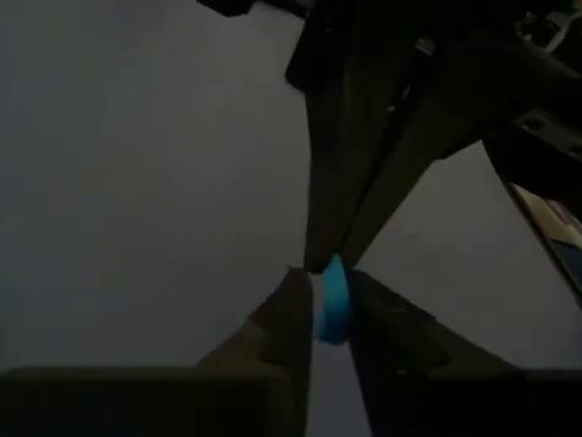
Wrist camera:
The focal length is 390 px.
Taking 11 inches as the threshold, is the spot at (252, 237) beyond it from the camera? (yes/no) No
Estimate the distance from the camera to the spot at (254, 257). Spell it out. Eight inches
Tell which is farther away: the spot at (106, 54) or the spot at (140, 200). The spot at (106, 54)
